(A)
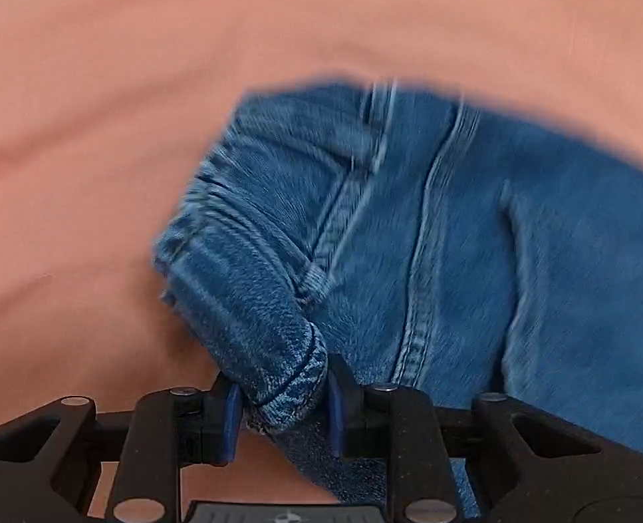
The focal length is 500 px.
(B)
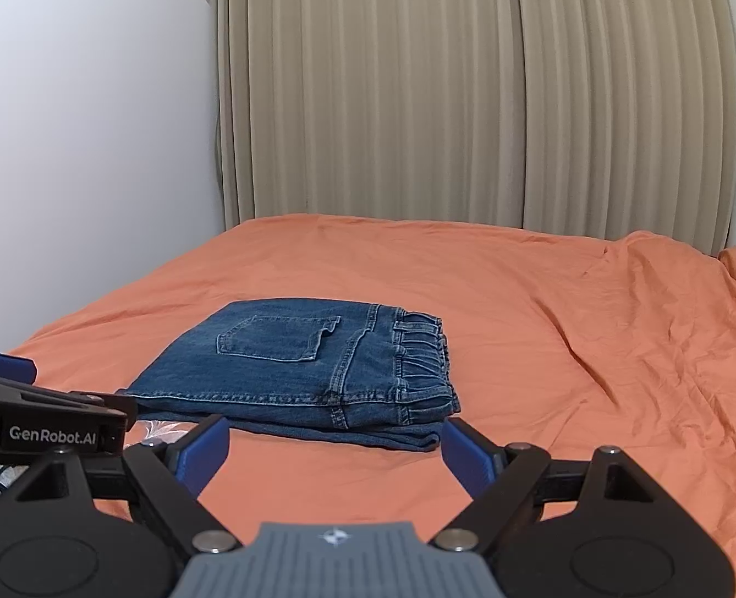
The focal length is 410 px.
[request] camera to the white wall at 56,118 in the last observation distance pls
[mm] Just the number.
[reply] 843
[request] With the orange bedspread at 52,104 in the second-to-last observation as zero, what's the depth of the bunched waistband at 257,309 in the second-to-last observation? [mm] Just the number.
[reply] -59
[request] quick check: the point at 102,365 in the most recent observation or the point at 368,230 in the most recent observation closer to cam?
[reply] point at 102,365 in the most recent observation
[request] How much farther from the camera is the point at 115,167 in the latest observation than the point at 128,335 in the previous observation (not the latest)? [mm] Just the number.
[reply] 957
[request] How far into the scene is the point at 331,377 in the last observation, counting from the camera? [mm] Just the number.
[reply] 360
